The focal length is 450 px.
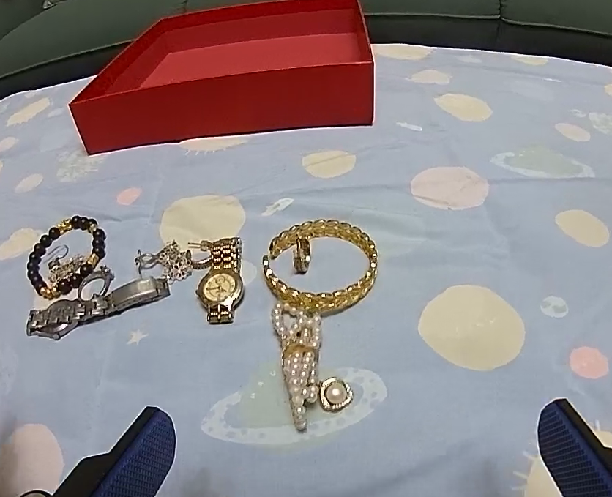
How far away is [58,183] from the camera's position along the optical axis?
32.5cm

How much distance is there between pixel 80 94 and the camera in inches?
12.90

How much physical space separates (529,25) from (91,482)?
1.05 meters

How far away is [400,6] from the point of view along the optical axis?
84.3 centimetres

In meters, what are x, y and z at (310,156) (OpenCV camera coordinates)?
(0.002, -0.062, 0.301)

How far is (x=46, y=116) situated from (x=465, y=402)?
0.51m

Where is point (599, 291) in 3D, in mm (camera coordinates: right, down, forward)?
(147, 20, 192)

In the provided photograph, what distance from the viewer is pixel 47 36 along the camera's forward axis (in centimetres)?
96.7

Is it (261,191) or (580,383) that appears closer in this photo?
(580,383)

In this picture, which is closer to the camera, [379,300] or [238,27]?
[379,300]

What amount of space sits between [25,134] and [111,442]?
0.40m

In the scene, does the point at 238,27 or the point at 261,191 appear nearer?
the point at 261,191

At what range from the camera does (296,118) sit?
1.062ft

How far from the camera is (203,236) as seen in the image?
25.2 centimetres

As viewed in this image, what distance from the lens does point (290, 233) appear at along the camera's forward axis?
0.780ft

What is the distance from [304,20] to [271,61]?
0.09 m

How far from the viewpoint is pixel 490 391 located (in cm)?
16.4
